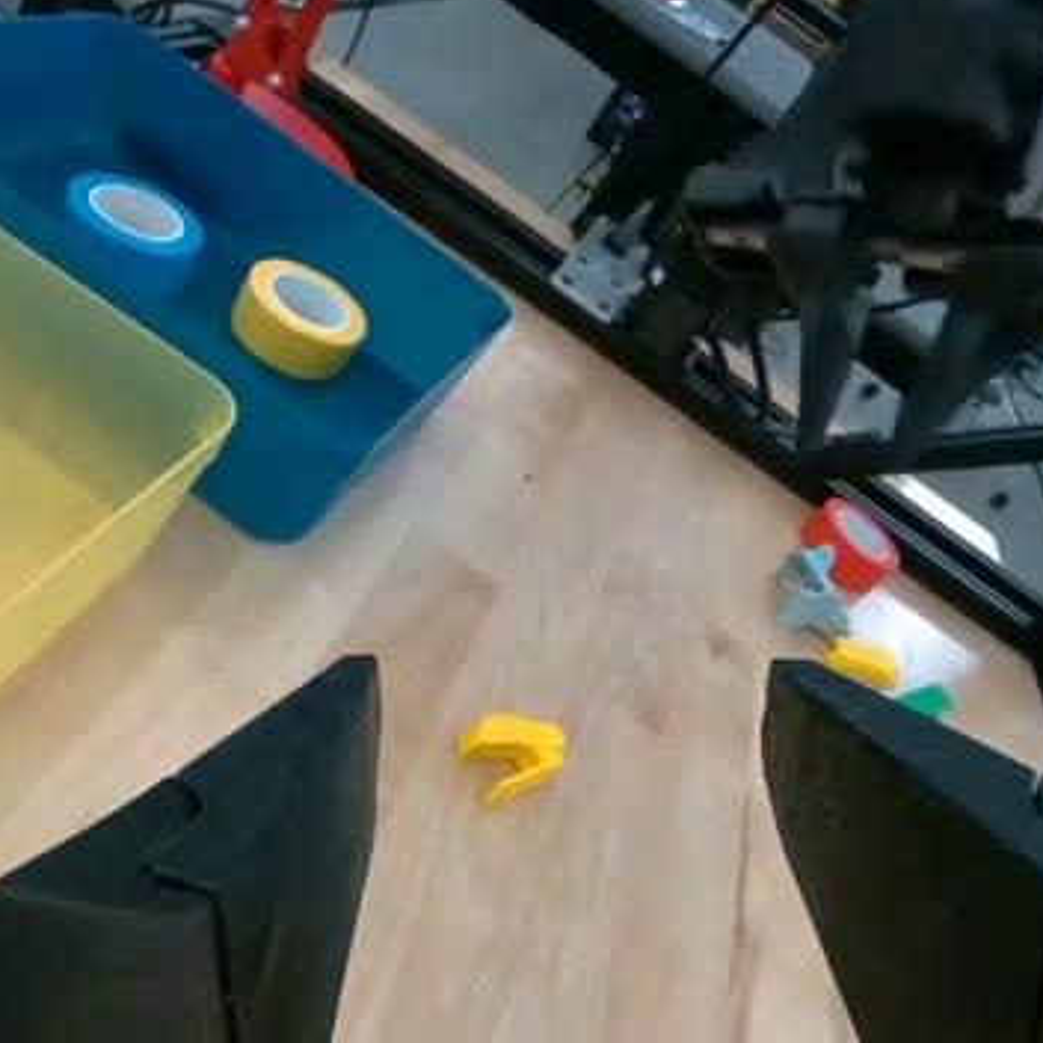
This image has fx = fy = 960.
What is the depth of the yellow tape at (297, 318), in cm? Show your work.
Real span ≈ 5.9 cm
Opposite edges: (241, 293), (357, 351)
Span in the image = √((357 − 241)² + (351 − 293)²) = 130 px
Depth = focal length × real span ÷ span in the image = 960 × 5.9 ÷ 130 = 43.6 cm
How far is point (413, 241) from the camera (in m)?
0.481
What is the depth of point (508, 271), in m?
0.663
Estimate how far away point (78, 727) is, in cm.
28.7
